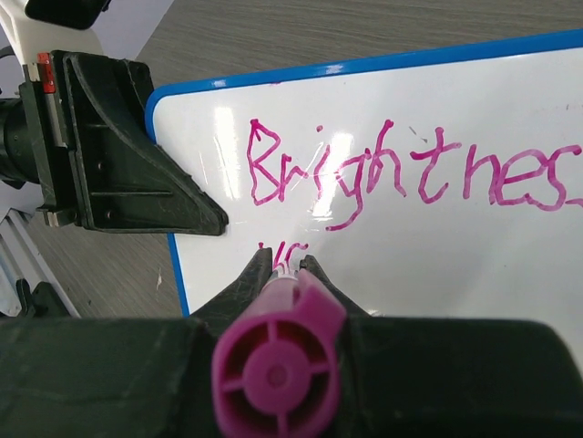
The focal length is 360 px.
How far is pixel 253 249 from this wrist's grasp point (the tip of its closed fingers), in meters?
0.059

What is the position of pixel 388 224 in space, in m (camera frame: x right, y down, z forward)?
(0.045, 0.002, 0.167)

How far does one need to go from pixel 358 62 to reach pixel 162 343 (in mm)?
148

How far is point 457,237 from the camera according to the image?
15.4 cm

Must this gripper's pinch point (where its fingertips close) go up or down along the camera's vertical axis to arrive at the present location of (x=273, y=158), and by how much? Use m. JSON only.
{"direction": "up", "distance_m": 0.049}

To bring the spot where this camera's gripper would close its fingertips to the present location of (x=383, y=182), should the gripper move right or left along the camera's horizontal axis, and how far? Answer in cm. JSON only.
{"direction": "right", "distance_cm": 4.4}

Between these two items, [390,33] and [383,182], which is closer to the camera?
[383,182]

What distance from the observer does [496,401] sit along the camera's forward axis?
0.030m

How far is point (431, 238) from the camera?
6.28 inches

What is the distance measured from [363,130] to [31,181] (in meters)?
0.204

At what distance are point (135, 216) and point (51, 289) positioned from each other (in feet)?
1.102

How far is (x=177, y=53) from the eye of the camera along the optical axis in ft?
1.666

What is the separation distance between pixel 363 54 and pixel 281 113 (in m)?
0.219

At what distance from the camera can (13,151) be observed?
20.8 centimetres

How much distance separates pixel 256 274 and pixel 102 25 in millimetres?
608

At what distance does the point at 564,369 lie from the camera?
32 mm

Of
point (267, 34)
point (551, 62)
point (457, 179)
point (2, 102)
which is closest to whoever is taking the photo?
point (551, 62)

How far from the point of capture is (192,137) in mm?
198

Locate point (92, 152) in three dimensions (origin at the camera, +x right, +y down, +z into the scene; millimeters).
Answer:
(-113, -37, 199)

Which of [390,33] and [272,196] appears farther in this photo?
[390,33]

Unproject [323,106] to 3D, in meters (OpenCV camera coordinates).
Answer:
(0.014, -0.052, 0.164)

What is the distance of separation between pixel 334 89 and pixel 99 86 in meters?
0.127

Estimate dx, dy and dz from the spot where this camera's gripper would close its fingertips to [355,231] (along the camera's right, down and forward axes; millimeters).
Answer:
(34, -12, 26)

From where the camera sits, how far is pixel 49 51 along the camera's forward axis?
19.6 cm

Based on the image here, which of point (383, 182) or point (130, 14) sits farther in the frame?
point (130, 14)

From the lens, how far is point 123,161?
202 mm

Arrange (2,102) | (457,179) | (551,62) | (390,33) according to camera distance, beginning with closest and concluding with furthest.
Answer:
(551,62), (457,179), (2,102), (390,33)
